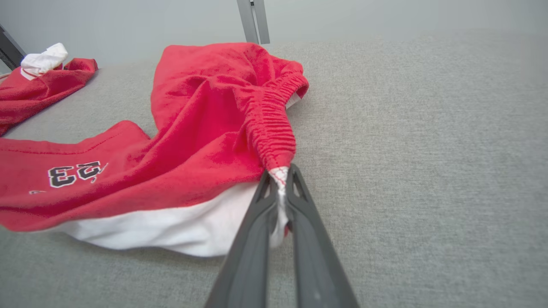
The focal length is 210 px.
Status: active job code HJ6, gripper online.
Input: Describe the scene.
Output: A red and white piece of clothing with dark lettering lies on a grey, textured surface, with part of it held at the tips of a dark gripper. Another bit of red and white fabric is at the left edge. Grey metallic parts show along the top of the view.
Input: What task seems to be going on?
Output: Handling or folding clothing
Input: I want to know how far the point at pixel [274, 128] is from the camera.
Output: The distance from the camera to the point at pixel [274, 128] is 0.117 m.
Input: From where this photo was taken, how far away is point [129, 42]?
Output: The distance from the camera to point [129, 42] is 0.739 m.
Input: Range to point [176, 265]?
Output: The range from the camera to point [176, 265] is 0.141 m.
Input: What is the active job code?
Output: The active job code is HJ6.
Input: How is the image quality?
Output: The image is evenly lit but slightly hazy, with the gripper fingers a bit blurry.
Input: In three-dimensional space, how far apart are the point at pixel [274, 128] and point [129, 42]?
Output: Measured point to point, the point at pixel [274, 128] and point [129, 42] are 0.892 m apart.
